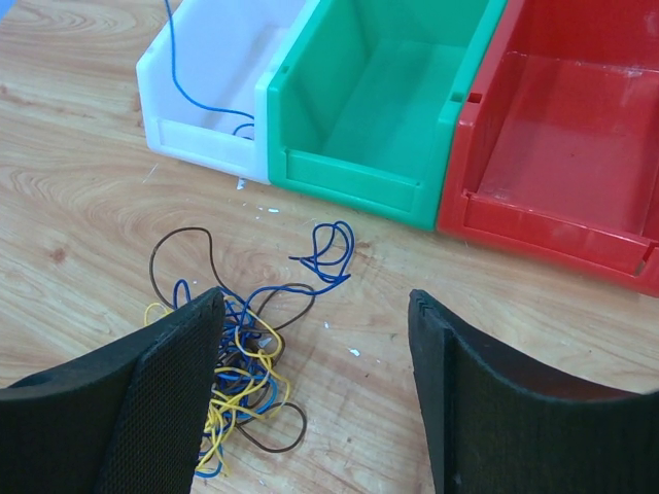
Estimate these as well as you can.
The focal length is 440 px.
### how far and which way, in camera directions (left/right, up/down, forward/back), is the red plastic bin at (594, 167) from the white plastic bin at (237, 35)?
right 0.254 metres, down 0.138 metres, back 0.114 metres

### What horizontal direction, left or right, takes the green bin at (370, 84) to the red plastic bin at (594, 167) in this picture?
right

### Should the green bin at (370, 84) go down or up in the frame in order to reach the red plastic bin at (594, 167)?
down

